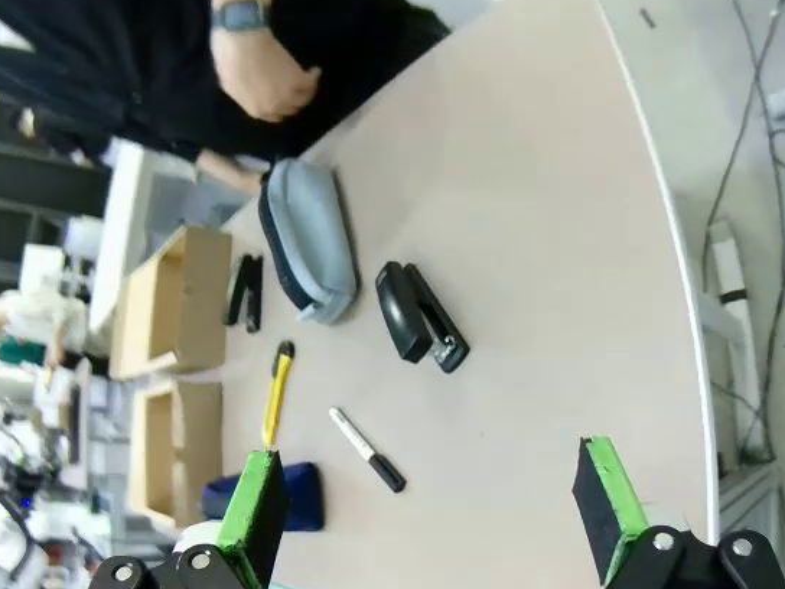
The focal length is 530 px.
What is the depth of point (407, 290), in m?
0.454
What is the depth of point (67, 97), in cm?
60.6
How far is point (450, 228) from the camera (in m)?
0.484
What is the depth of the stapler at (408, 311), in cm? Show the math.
True size ≈ 10.8 cm
Endpoints: (381, 270), (448, 371)
Apparent size = sqrt((448 - 381)^2 + (371 - 270)^2) = 121 px
Depth = focal length * true size / apparent size = 530 * 10.8 / 121 = 47.3 cm
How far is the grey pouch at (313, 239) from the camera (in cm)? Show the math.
True size ≈ 8.8 cm
Endpoints: (270, 250), (346, 232)
Apparent size = sqrt((346 - 270)^2 + (250 - 232)^2) = 78 px
Depth = focal length * true size / apparent size = 530 * 8.8 / 78 = 59.8 cm
